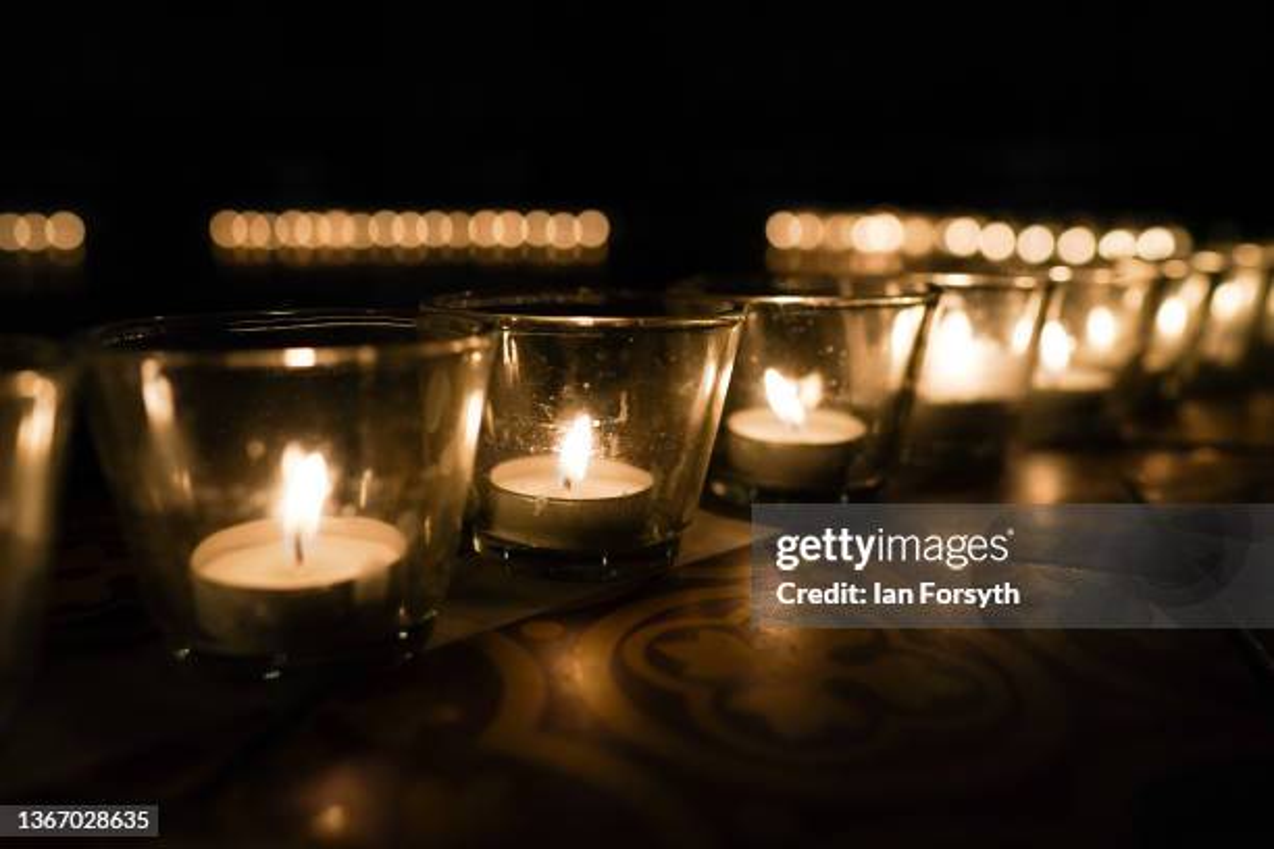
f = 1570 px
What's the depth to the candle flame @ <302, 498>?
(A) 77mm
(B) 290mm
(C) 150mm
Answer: (B) 290mm
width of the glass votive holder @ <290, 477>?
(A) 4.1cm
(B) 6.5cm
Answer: (B) 6.5cm
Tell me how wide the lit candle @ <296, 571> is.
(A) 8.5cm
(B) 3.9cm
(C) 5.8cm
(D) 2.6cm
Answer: (B) 3.9cm
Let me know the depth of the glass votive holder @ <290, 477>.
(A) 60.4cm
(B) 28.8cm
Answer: (B) 28.8cm
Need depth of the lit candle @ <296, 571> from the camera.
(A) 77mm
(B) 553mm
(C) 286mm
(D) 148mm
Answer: (C) 286mm
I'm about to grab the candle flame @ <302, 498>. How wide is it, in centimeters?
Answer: 0.8cm
